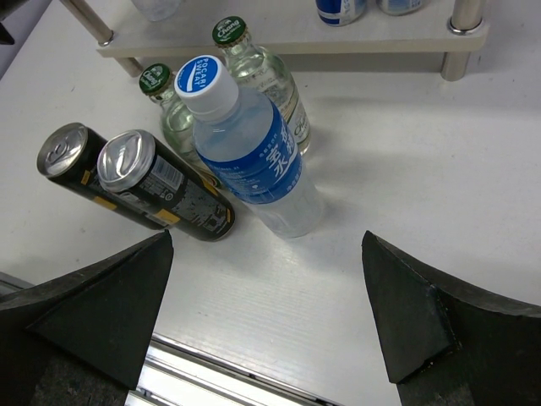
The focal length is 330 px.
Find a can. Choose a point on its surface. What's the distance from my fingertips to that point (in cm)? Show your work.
Where the fingertips would meet: pixel (265, 242), depth ~ 14.9 cm
Can: pixel (139, 169), depth ~ 25.0 cm
Ahead = object depth - fingertip depth = 25.0 - 14.9 = 10.1 cm
Right of the fingertips ~ -9.8 cm
Down from the fingertips ~ -4.2 cm
Total distance = sqrt(ahead**2 + right**2 + down**2) = sqrt(10.1**2 + (-9.8)**2 + (-4.2)**2) = 14.7 cm
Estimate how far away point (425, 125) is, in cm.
34.9
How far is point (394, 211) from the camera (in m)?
0.33
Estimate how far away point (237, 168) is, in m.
0.21
